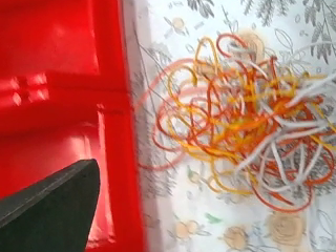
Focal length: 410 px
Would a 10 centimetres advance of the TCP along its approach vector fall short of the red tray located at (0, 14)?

Yep

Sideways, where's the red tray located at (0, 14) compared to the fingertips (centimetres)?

Left: 20.6 centimetres

